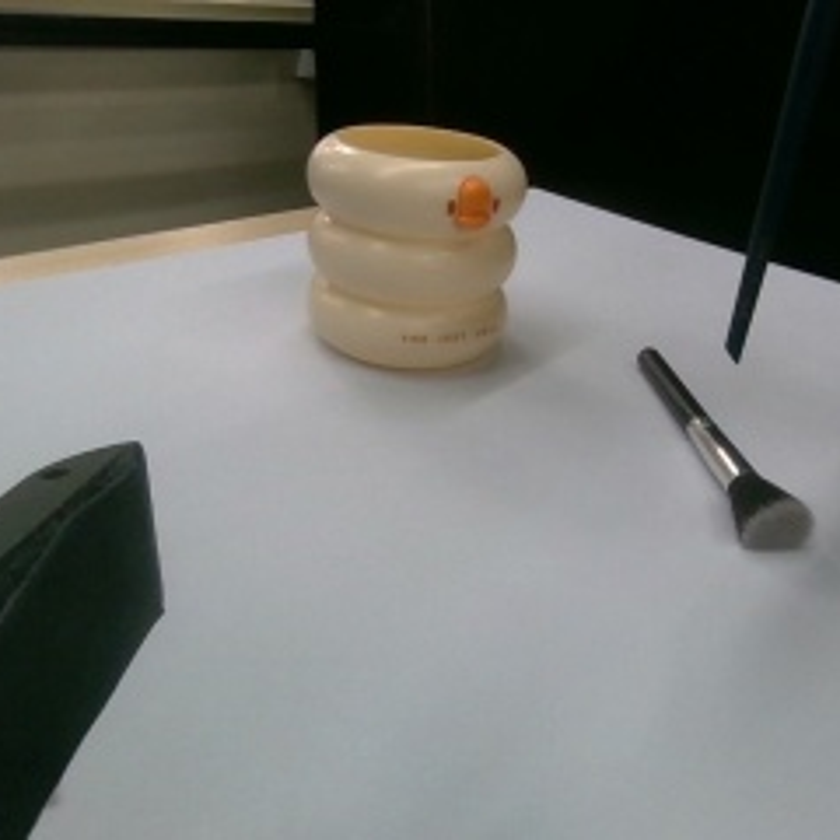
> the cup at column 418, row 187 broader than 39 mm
yes
